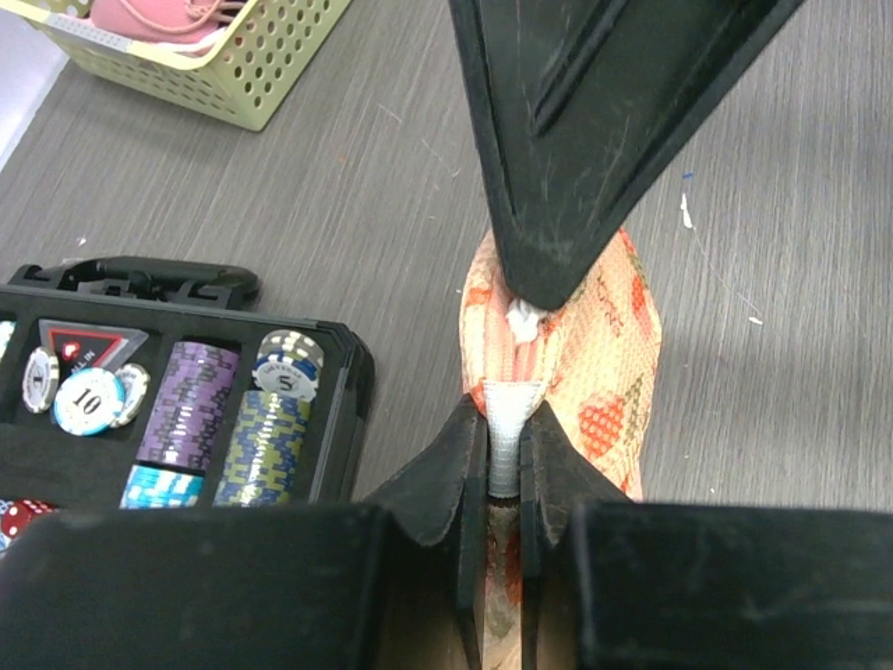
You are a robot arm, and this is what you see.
Input: Forward gap along the gripper's pointing direction between gripper tips and the yellow basket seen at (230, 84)? Measure in cm. Just the number.
Output: 33.2
Input: Which way is the yellow basket from the gripper, left or right?
Output: left
